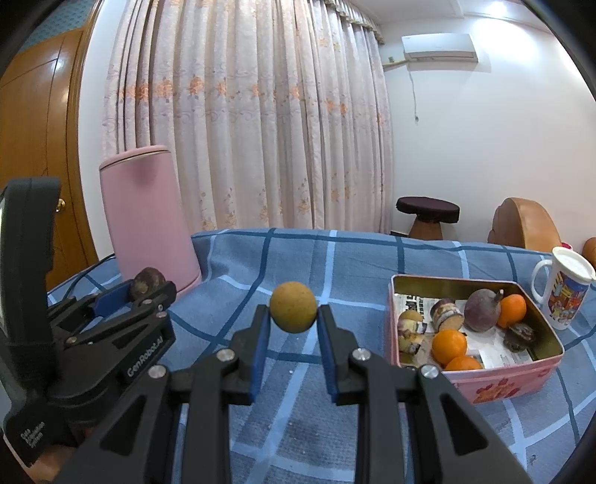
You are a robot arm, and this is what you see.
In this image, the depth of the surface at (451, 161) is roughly 1.77 m.
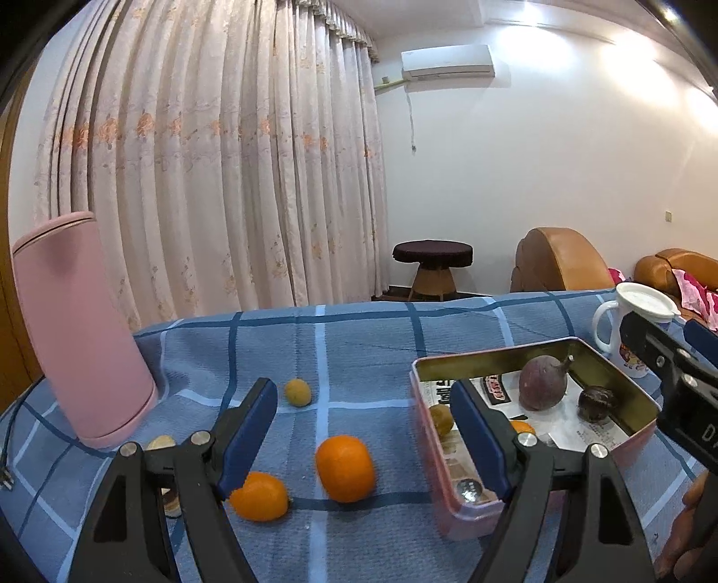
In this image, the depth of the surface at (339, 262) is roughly 1.94 m.
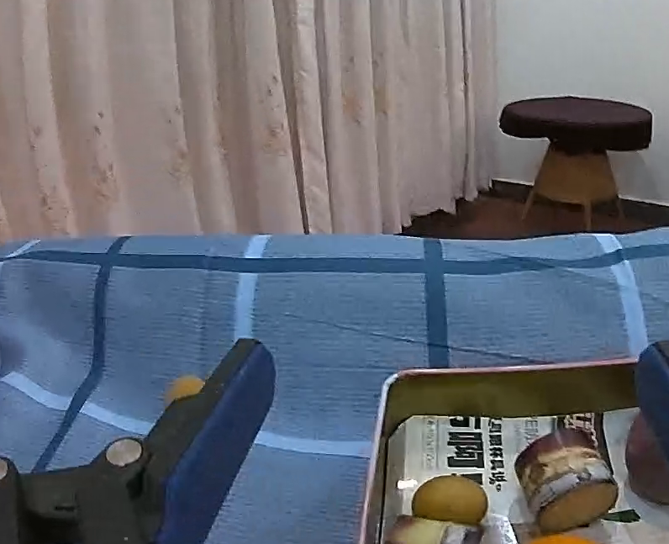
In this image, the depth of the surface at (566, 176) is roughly 1.84 m.
